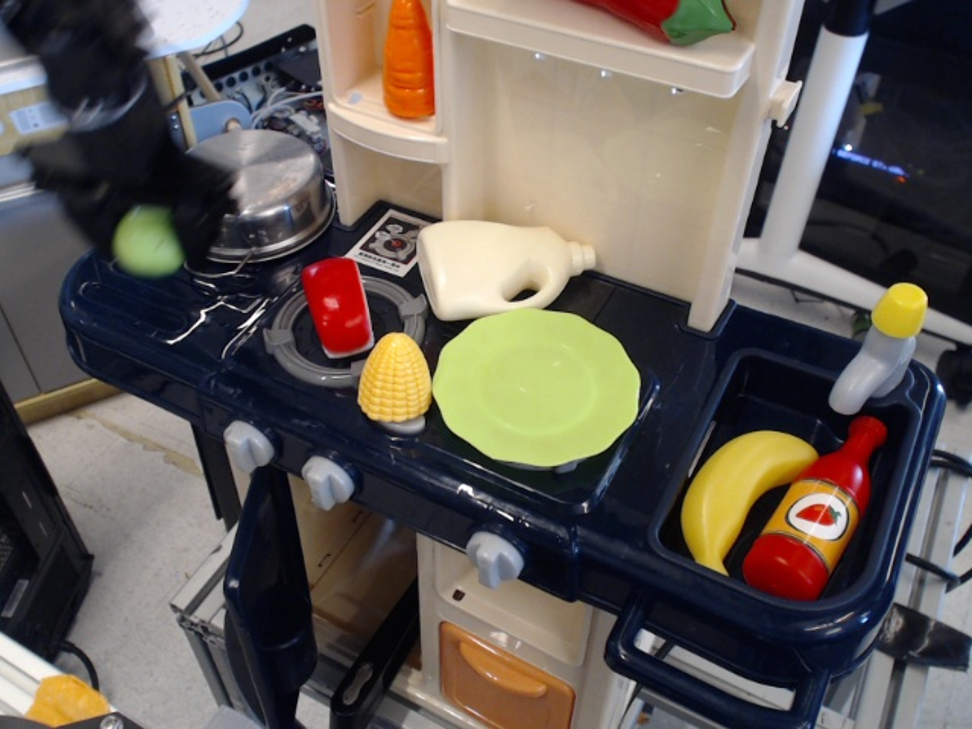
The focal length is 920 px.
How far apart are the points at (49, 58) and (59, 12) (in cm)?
1.8
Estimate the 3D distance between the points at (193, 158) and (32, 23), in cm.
9.0
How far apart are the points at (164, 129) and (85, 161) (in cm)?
3.9
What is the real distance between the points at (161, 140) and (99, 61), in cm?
6.7
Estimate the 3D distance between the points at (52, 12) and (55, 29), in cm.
1.0
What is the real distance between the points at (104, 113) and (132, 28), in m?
0.036
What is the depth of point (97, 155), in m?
0.414
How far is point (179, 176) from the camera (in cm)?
42.5
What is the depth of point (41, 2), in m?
0.366
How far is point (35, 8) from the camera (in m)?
0.364
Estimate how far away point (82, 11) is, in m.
0.364
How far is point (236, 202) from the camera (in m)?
0.443
